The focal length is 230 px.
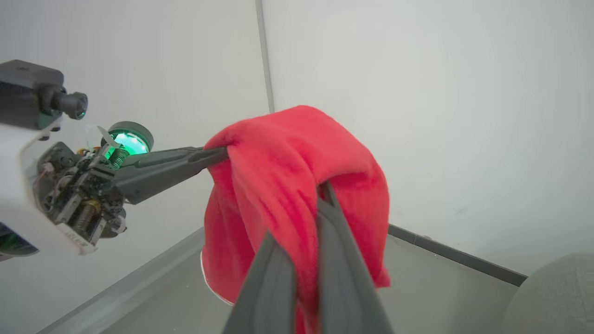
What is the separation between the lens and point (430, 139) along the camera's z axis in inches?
25.63

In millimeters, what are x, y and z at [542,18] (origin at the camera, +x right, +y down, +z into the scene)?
(484, -329, 417)

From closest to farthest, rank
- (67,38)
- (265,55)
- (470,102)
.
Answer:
(67,38) < (470,102) < (265,55)

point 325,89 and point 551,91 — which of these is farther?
point 325,89

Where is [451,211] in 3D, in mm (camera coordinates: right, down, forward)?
(469, 82, 692)

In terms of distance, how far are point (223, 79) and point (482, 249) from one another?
3.283ft

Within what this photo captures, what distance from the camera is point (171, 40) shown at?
2.089ft

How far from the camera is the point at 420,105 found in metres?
0.64

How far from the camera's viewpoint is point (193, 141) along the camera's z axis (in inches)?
29.93

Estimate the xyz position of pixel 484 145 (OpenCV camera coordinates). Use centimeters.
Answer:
(47.6, -9.8, 57.2)

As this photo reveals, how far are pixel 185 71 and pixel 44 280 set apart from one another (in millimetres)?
650

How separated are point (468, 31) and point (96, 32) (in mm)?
846

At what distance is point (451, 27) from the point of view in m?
0.52

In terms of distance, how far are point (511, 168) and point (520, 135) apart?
84mm

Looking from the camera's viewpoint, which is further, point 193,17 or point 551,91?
point 193,17

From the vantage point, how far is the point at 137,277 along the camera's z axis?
671 millimetres

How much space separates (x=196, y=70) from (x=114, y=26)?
0.23m

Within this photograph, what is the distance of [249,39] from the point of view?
84.0 cm

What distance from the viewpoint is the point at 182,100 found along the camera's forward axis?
70.3 cm

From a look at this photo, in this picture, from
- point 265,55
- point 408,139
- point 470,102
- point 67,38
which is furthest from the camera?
point 265,55

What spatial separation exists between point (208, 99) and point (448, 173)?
2.585 feet

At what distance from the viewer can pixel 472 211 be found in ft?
2.15

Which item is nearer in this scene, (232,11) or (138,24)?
(138,24)
